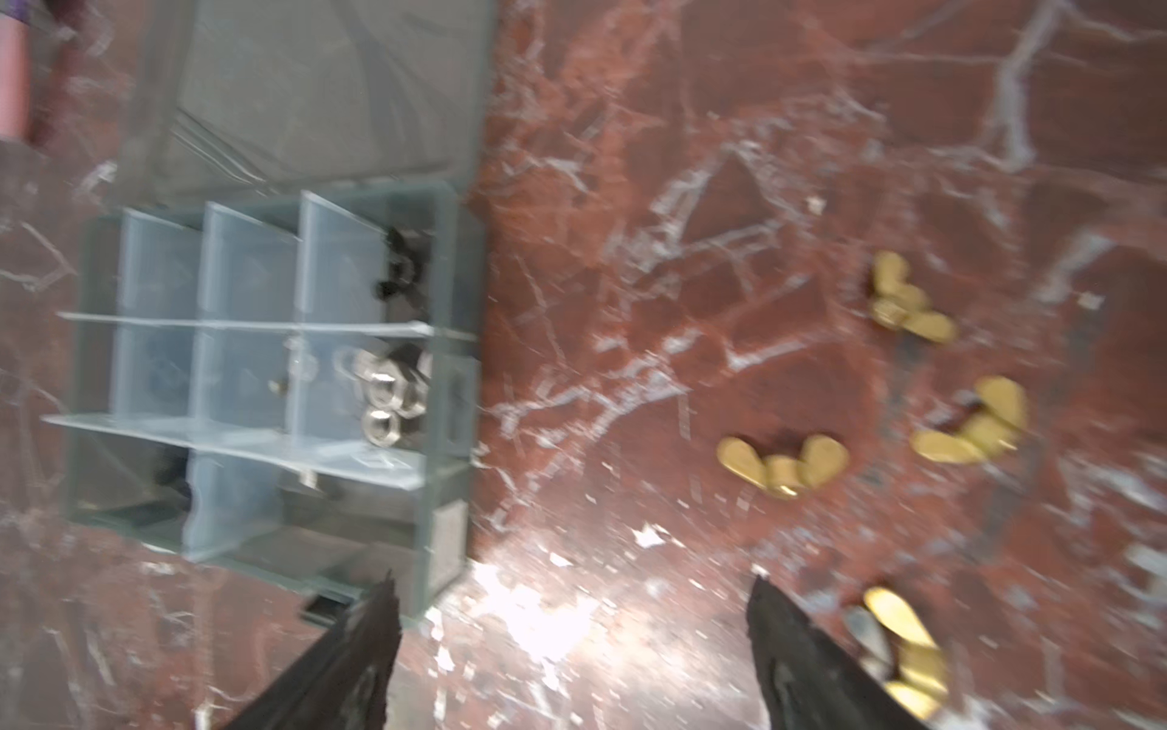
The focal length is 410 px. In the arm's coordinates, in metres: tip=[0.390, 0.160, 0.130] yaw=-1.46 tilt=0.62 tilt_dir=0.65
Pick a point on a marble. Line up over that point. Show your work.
Marble: pixel (719, 145)
Going straight down, the gripper lands at: (645, 489)
Gap right in the image ≈ 0.039 m
Gap up in the image ≈ 0.157 m
Image right, in the arm's axes = (cos(yaw), sin(yaw)) = (cos(-1.46), sin(-1.46)) = (0.111, -0.994)
Image up, in the arm's axes = (-sin(yaw), cos(yaw)) = (0.994, 0.111)
Move = gap right × image right + gap up × image up = 0.039 × (0.111, -0.994) + 0.157 × (0.994, 0.111) = (0.160, -0.021) m
New position = tip + move = (0.390, 0.160) + (0.160, -0.021) = (0.550, 0.139) m
Length of the move = √(0.160² + (-0.021)²) = 0.161 m
Lined up already (within 0.02 m)? 0.161 ≥ 0.02, so no
